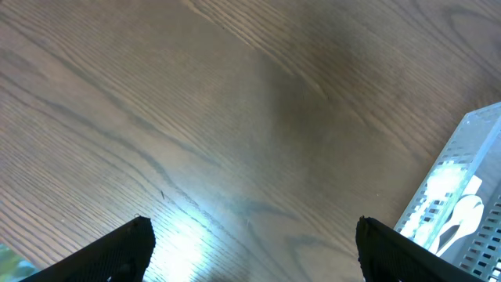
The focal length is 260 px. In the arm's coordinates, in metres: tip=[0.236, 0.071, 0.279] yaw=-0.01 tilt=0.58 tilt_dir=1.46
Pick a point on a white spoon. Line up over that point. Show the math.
White spoon: pixel (470, 223)
Going straight down, the gripper lands at: (239, 187)
Offset right in the picture: about 0.346 m
Offset up in the picture: about -0.052 m
Picture right, in the arm's axes = (cos(yaw), sin(yaw)) = (cos(-0.01), sin(-0.01)) = (1.000, -0.010)
Picture up, in the arm's axes = (-sin(yaw), cos(yaw)) = (0.010, 1.000)
Move = offset right * picture right + offset up * picture up = 0.346 * (1.000, -0.010) + (-0.052) * (0.010, 1.000) = (0.345, -0.055) m
Target = tip + move = (0.236, 0.071) + (0.345, -0.055) = (0.581, 0.016) m
Distance to move = sqrt(0.345^2 + (-0.055)^2) = 0.349 m
Lined up before the move (within 0.02 m)? 0.349 >= 0.02, so no
